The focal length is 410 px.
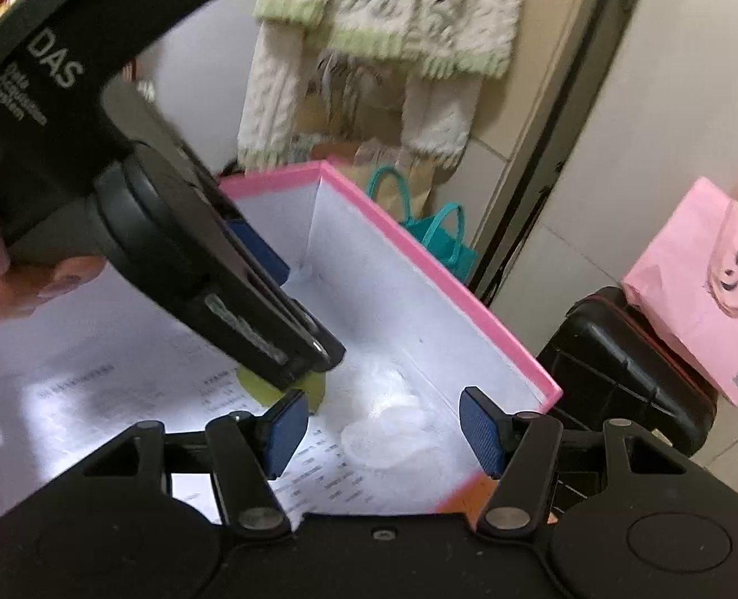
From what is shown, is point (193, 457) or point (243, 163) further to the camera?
point (243, 163)

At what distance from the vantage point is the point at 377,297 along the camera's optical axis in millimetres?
275

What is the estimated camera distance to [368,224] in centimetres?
26.1

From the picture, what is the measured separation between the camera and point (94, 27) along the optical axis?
0.059 meters

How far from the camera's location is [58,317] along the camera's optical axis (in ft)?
0.669

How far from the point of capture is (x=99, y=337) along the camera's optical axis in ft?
0.782

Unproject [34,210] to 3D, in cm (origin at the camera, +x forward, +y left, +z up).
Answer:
(9.4, 10.1, 2.7)

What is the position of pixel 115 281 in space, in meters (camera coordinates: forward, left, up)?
(0.223, 0.156, 0.011)

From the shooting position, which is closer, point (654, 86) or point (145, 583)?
point (145, 583)

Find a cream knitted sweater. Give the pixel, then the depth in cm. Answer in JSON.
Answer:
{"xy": [389, 10], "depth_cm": 64.9}

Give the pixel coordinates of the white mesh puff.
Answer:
[389,428]

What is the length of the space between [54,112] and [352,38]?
29.75 inches

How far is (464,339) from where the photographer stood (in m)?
0.225

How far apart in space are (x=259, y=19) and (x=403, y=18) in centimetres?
27.1

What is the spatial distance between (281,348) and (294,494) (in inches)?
5.21

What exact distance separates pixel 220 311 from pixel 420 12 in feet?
2.701

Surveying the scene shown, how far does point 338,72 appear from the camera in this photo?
4.004 ft

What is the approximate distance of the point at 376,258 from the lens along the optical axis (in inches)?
10.44

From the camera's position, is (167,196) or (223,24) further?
(223,24)
